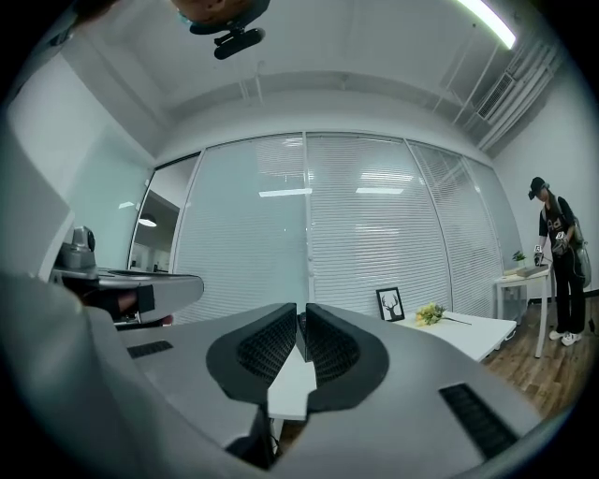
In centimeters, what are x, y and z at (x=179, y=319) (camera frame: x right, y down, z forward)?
(-98.3, 67.6, 83.2)

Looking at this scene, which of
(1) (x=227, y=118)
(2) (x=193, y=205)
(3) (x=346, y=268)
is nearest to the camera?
(3) (x=346, y=268)

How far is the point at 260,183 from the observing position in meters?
1.107

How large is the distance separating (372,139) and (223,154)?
1569mm

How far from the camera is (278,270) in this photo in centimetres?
89.8

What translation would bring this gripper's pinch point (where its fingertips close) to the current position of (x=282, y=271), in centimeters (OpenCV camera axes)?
(-11.3, 17.9, 78.9)

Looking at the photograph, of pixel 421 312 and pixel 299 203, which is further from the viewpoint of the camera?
pixel 299 203

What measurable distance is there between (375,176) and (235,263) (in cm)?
130.0

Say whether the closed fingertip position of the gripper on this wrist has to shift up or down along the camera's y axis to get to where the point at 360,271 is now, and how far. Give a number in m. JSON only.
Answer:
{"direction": "down", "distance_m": 0.178}

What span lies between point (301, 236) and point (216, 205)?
77.9 cm

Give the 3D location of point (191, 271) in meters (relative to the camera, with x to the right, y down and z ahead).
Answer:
(-0.865, 0.283, 0.938)

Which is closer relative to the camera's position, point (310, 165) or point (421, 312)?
point (421, 312)

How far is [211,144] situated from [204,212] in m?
0.956

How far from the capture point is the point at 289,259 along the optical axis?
91.5 cm

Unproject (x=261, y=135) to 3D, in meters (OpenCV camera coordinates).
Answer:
(-0.412, -1.066, 1.277)

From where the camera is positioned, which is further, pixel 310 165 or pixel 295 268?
pixel 310 165

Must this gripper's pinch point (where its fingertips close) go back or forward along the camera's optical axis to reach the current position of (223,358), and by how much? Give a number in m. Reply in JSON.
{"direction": "back", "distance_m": 0.061}

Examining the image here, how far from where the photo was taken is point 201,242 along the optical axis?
3.279ft

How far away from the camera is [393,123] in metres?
1.260

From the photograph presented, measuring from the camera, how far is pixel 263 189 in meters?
1.087

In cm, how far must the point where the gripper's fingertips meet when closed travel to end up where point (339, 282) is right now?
82.0

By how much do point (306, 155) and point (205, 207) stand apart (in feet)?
3.287

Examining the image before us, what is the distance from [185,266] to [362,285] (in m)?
1.340

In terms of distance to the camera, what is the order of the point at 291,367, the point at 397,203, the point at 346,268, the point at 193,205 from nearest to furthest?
the point at 291,367 → the point at 346,268 → the point at 397,203 → the point at 193,205

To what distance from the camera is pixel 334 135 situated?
1.226m

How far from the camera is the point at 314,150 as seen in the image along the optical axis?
117.7 centimetres

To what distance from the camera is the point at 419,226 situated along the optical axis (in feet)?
2.974
